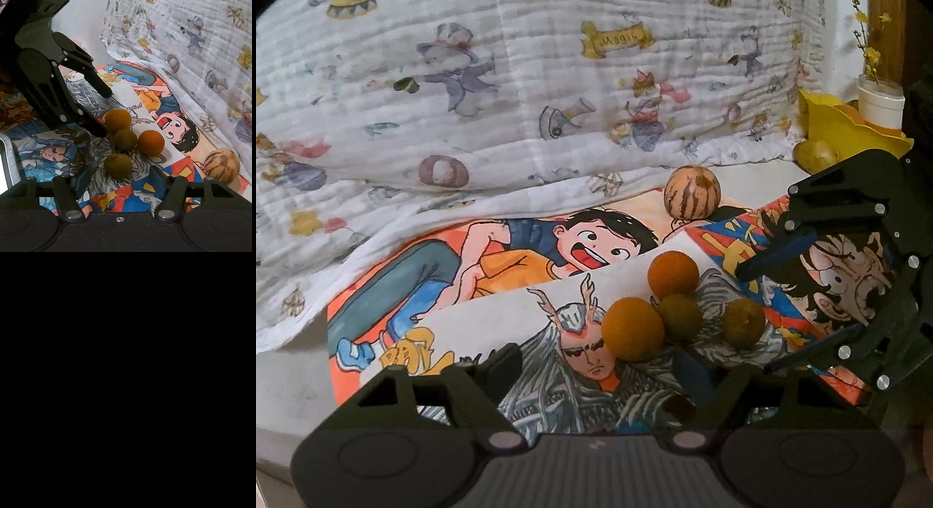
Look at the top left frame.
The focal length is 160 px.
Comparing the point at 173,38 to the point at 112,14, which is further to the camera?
the point at 112,14

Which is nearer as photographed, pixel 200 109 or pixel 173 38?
pixel 200 109

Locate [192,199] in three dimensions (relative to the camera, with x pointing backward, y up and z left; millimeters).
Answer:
(-156, -83, -77)

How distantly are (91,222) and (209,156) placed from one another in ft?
0.604

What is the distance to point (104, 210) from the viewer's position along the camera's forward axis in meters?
0.136

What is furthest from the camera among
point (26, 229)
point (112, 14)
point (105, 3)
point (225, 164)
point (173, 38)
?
point (105, 3)

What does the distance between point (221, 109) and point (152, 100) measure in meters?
0.122

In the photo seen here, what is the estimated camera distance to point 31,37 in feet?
0.426

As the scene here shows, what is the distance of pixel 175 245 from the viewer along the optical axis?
0.037 m

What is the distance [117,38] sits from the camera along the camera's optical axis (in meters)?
0.452

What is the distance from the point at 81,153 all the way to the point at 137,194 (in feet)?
0.266

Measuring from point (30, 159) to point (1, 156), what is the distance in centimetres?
4.3

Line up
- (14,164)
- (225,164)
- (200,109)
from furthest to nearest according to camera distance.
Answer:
(200,109) → (225,164) → (14,164)

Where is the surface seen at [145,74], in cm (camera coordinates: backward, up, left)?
(-33.2, 11.3, -4.3)

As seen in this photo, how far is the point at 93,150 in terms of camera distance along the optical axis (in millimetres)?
190

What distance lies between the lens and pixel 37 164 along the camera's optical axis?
157 millimetres

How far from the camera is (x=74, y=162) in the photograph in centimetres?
17.1

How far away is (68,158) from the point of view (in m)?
0.174

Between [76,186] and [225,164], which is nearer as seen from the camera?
[76,186]

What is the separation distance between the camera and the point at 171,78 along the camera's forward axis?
0.978 ft

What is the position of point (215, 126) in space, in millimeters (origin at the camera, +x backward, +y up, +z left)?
(-226, -1, -145)

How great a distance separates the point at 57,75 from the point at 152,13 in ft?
0.974

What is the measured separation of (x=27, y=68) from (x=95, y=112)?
0.443 ft
